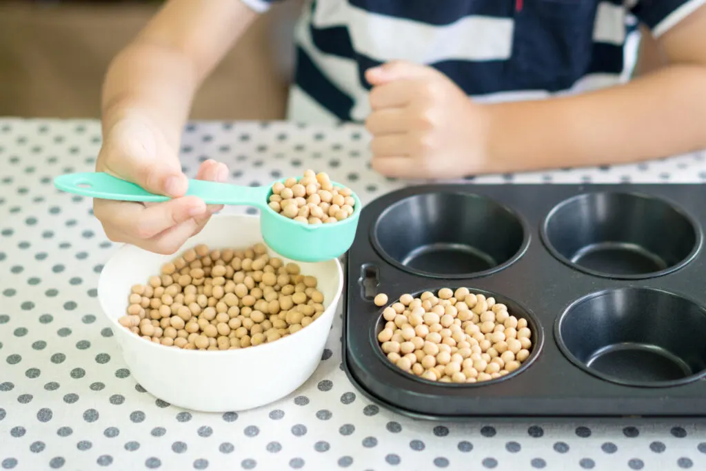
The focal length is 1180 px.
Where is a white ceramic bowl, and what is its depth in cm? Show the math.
Location: (225, 365)
Endpoints: (102, 307), (320, 354)
Apparent size = sqrt((320 - 102)^2 + (354 - 307)^2) = 223 px
Real size ≈ 9.0 cm
Depth = focal length * real size / apparent size = 1180 * 9.0 / 223 = 47.6 cm
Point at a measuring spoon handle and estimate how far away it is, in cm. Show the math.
Location: (143, 195)
Endpoints: (54, 184), (265, 197)
Apparent size = sqrt((265 - 54)^2 + (197 - 184)^2) = 211 px
Real size ≈ 9.0 cm
Depth = focal length * real size / apparent size = 1180 * 9.0 / 211 = 50.3 cm
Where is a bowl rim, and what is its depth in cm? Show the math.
Location: (229, 352)
Endpoints: (99, 301), (339, 298)
Apparent size = sqrt((339 - 99)^2 + (301 - 298)^2) = 240 px
Real size ≈ 10.0 cm
Depth = focal length * real size / apparent size = 1180 * 10.0 / 240 = 49.2 cm
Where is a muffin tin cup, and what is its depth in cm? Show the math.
Location: (480, 384)
Endpoints: (371, 347), (543, 334)
Apparent size = sqrt((543 - 371)^2 + (347 - 334)^2) = 172 px
Real size ≈ 7.1 cm
Depth = focal length * real size / apparent size = 1180 * 7.1 / 172 = 48.7 cm
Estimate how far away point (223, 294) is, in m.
0.523
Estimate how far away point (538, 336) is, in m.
0.484
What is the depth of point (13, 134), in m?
0.670
